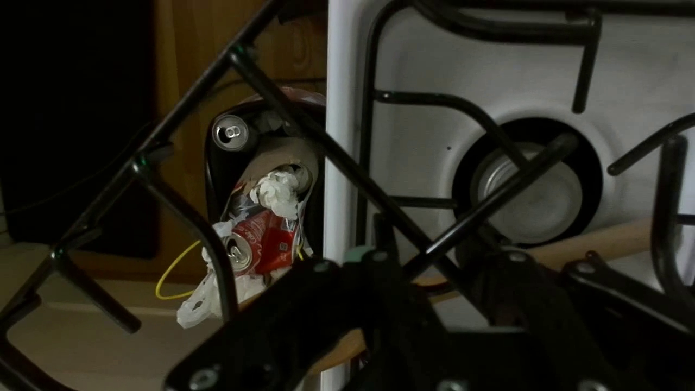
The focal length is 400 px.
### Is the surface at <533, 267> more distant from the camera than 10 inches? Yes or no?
No

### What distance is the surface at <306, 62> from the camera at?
1.072 meters from the camera.

